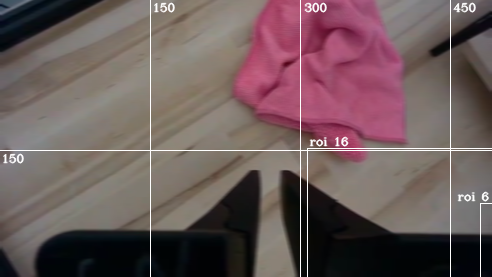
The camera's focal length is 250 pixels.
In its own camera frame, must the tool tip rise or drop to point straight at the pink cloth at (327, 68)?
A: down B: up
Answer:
B
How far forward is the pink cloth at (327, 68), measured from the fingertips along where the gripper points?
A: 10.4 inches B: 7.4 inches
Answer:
B
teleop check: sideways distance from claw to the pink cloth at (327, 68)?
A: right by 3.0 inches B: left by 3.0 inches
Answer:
A
